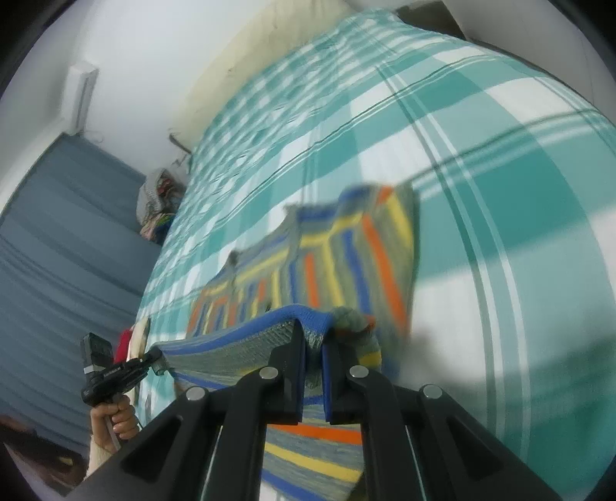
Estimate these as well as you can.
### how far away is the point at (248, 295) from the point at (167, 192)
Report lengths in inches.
Estimated: 88.2 inches.

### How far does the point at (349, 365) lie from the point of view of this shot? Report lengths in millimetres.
The camera is 81 millimetres from the point at (349, 365).

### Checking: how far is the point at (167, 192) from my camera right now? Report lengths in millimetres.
Its depth is about 1943 millimetres.

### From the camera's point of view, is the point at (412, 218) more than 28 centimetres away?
no

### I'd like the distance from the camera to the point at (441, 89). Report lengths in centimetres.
It's roughly 18.8 centimetres from the lens.

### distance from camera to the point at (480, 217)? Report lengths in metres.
Close to 0.131 metres.

